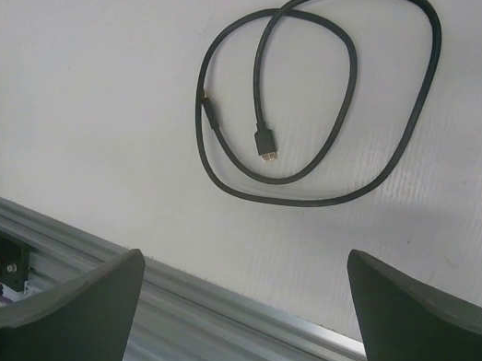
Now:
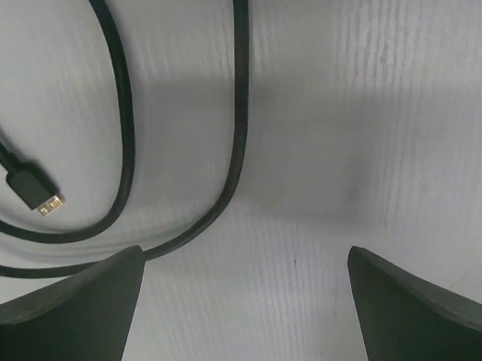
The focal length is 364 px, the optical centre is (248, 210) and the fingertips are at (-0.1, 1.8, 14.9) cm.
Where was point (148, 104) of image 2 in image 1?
[353, 117]
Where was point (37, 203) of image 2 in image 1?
[263, 152]
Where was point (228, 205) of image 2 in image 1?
[376, 187]
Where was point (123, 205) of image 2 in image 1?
[309, 171]
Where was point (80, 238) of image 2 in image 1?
[274, 182]
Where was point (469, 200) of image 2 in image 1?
out of view
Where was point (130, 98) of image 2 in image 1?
[346, 110]
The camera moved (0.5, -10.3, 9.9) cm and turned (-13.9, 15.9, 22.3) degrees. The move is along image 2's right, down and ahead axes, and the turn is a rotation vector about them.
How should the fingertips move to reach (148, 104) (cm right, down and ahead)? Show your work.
Same point in image 1: (353, 117)
Lens distortion: small
With the camera's turn undone = (353, 117) rotated by (13.9, -15.9, -22.3) degrees = (193, 4)
Disparity in y = 4 - 104 = -100 px
Pixels from centre = 4 - 210 = -206 px
Depth = (focal length * move down - pixels from centre * move ahead) / disparity = (364 * (-10.3) - (-206) * 9.9) / (-100) = (-3749.2 - (-2039.4)) / (-100) = -1709.8 / (-100) = 17.1 cm
Right of the camera = (x - centre x) * depth / focal length = (148 - 248) * 17.1 / 364 = -4.7 cm
Down from the camera = (y - centre y) * depth / focal length = (104 - 210) * 17.1 / 364 = -5.0 cm
Offset = (right, down, depth) - fingertips = (-4.7, -5.0, 17.1) - (-0.1, 1.8, 14.9) = (-4.6, -6.8, 2.2) cm
Between the fingers? no
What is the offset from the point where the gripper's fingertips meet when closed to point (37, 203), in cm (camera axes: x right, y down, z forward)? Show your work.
Same point in image 1: (263, 152)
Lens distortion: small
With the camera's turn undone = (263, 152) rotated by (13.9, -15.9, -22.3) degrees = (115, 73)
Disparity in y = 73 - 203 = -130 px
Pixels from centre = 73 - 210 = -137 px
Depth = (focal length * move down - pixels from centre * move ahead) / disparity = (364 * (-10.3) - (-137) * 9.9) / (-130) = (-3749.2 - (-1356.3)) / (-130) = -2392.9 / (-130) = 18.4 cm
Right of the camera: about -10.9 cm
Down from the camera: about -0.3 cm
Offset = (right, down, depth) - fingertips = (-10.9, -0.3, 18.4) - (-0.1, 1.8, 14.9) = (-10.8, -2.1, 3.5) cm
Between the fingers? no
